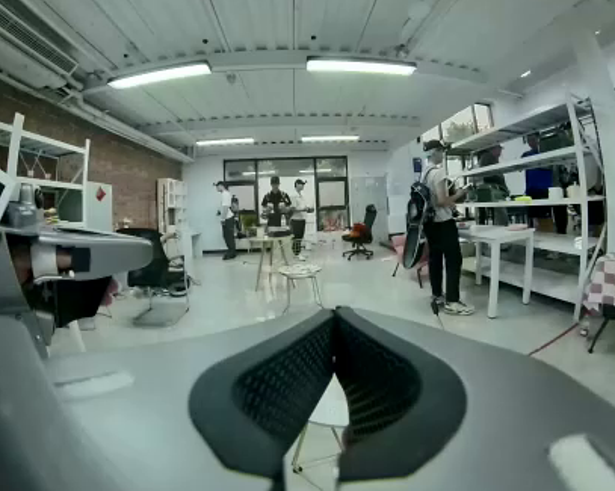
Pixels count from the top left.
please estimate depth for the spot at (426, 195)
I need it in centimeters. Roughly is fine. 183 cm.
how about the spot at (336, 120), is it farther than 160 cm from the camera Yep.
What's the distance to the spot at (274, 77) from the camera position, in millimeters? 2513 mm.
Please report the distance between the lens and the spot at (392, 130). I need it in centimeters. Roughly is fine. 426 cm.
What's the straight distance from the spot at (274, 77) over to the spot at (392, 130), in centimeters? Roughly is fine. 292 cm.
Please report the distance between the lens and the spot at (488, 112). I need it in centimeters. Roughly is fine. 566 cm.
